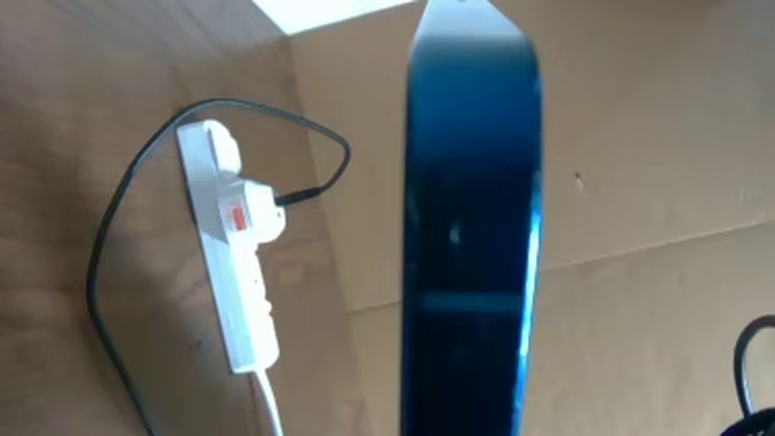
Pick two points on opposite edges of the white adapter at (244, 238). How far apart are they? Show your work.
Physical size ≈ 20.8 cm
Endpoints: (216, 121), (274, 363)
Size in the image = sqrt((274 - 216)^2 + (363 - 121)^2) = 249 px
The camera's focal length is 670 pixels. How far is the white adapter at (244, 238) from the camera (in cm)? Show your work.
Depth = focal length * physical size / size in the image = 670 * 20.8 / 249 = 56.0 cm
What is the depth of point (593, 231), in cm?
92.1
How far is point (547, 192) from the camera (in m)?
0.924
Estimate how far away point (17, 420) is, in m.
0.303
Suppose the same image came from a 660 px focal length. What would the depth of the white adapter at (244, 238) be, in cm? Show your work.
Depth = focal length * physical size / size in the image = 660 * 20.8 / 249 = 55.1 cm
